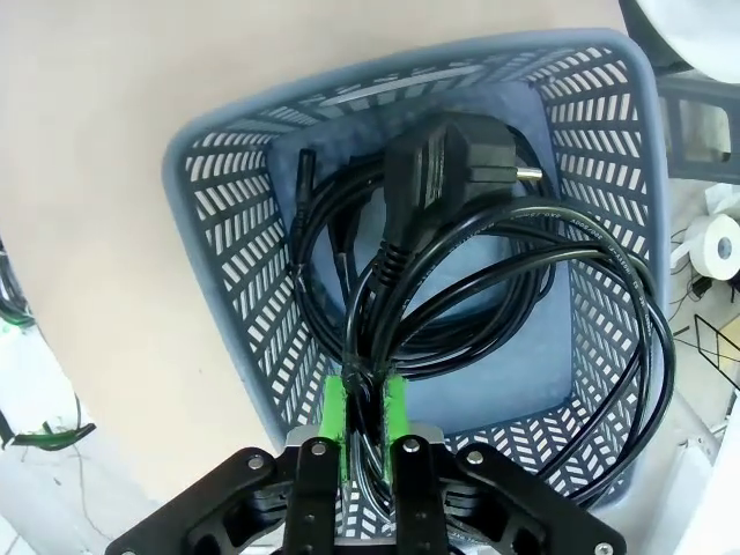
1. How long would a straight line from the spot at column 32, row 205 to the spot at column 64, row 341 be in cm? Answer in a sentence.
Measured point to point, the spot at column 32, row 205 and the spot at column 64, row 341 are 14.3 cm apart.
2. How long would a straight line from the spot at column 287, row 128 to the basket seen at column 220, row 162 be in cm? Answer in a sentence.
Measured point to point, the spot at column 287, row 128 and the basket seen at column 220, row 162 are 6.3 cm apart.
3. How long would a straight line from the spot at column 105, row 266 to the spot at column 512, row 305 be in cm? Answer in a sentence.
Measured point to point, the spot at column 105, row 266 and the spot at column 512, row 305 are 33.3 cm apart.
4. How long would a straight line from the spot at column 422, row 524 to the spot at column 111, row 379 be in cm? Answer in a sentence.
Measured point to point, the spot at column 422, row 524 and the spot at column 111, row 379 are 39.7 cm apart.
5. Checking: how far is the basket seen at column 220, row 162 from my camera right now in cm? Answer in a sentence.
The basket seen at column 220, row 162 is at a depth of 20.2 cm.
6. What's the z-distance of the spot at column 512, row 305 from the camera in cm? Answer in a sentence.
From the look of it, the spot at column 512, row 305 is 27.7 cm from the camera.
